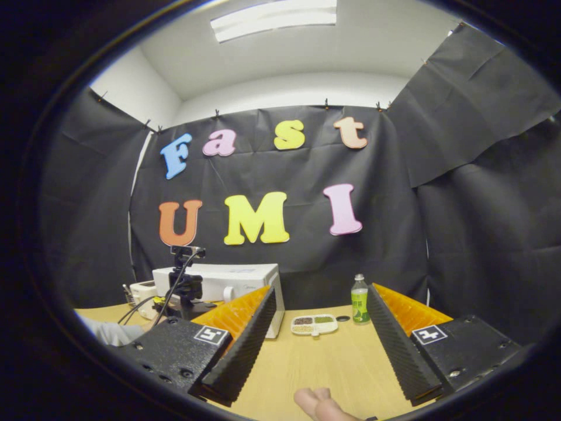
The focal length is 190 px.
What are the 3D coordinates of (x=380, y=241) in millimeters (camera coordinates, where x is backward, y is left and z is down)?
(-853, -511, 181)

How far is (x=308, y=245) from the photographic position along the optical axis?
90.5 cm

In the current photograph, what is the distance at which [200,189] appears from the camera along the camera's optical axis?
1.058 m

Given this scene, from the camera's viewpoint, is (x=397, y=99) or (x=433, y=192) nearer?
(x=433, y=192)

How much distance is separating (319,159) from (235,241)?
69.5cm

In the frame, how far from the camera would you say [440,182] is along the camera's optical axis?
62.2 centimetres

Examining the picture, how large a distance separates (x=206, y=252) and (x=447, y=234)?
1256mm

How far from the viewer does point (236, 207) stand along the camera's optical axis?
3.373ft

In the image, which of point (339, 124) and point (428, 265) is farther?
point (339, 124)

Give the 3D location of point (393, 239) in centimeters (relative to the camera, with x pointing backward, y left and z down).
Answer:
(-82.7, -57.7, 17.1)

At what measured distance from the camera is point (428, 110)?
61.1 cm

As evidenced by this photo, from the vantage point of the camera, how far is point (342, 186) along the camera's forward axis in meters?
0.950

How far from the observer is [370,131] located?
3.292ft

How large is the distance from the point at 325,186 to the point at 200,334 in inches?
38.45

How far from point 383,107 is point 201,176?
4.566 feet

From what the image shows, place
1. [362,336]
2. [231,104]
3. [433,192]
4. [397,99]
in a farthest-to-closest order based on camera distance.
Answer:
[231,104] > [397,99] > [433,192] > [362,336]

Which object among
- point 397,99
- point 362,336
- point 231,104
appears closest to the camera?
point 362,336

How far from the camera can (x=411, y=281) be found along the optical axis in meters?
0.746

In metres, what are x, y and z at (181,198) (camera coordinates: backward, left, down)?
(-1.027, 0.611, -0.083)

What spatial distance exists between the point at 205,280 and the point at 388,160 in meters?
1.119

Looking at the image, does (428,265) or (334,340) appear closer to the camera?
(334,340)

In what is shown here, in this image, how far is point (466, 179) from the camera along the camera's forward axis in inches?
18.07

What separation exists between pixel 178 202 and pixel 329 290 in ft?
3.325
